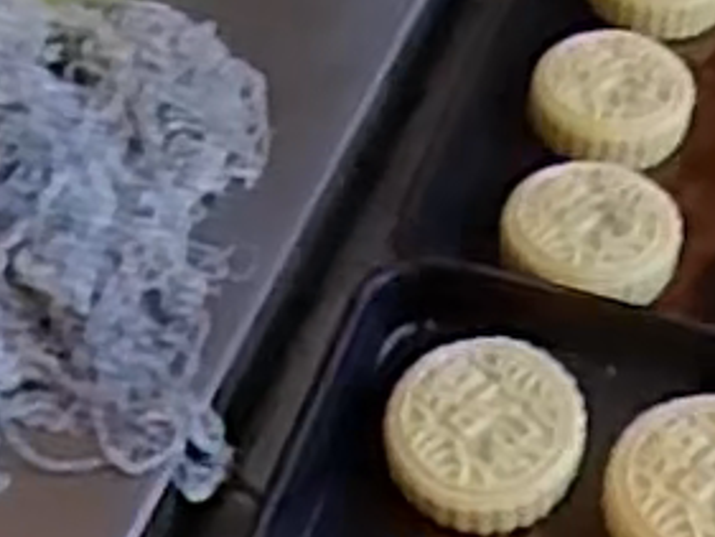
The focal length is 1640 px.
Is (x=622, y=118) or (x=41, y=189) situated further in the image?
(x=622, y=118)

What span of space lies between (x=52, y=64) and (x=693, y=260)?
268mm

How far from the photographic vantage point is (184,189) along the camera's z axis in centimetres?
65.0

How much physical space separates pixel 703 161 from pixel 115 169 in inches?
10.46

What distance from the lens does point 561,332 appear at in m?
0.636

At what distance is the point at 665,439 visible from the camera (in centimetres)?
58.6

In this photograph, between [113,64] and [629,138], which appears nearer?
[113,64]

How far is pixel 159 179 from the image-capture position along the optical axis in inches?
25.27

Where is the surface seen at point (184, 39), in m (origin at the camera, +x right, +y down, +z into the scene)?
(-0.069, -0.092, 0.664)

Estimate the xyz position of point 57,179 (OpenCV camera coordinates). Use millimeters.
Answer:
(-109, -32, 601)

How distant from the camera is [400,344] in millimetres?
636

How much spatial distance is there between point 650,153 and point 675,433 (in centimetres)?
16.9

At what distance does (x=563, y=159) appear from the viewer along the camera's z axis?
71.5 centimetres

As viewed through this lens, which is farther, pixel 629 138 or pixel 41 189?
pixel 629 138

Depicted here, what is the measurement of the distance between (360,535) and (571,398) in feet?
0.301

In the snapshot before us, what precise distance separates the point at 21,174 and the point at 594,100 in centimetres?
25.8

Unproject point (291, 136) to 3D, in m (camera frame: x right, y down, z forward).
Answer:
(-0.028, -0.056, 0.692)

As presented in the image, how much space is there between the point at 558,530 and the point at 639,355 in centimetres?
7.6

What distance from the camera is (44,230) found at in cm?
59.7

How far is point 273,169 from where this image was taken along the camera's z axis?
0.676 m

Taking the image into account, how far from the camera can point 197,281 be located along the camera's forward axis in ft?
1.992
